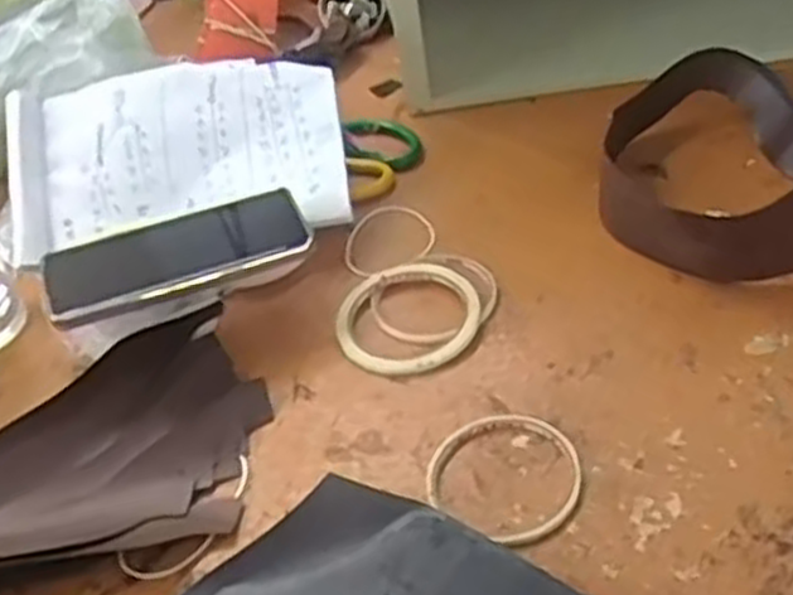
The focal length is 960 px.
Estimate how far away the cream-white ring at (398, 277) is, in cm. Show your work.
Edge pixels: (335, 319), (481, 319)
Physical size ~ 9.6 cm
Size in the image = 481 - 335 = 146 px
Distance = focal length * physical size / size in the image = 960 * 9.6 / 146 = 63.1 cm
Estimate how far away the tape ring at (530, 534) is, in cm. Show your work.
Edge pixels: (424, 481), (584, 481)
Physical size ~ 8.9 cm
Size in the image = 584 - 424 = 160 px
Distance = focal length * physical size / size in the image = 960 * 8.9 / 160 = 53.4 cm
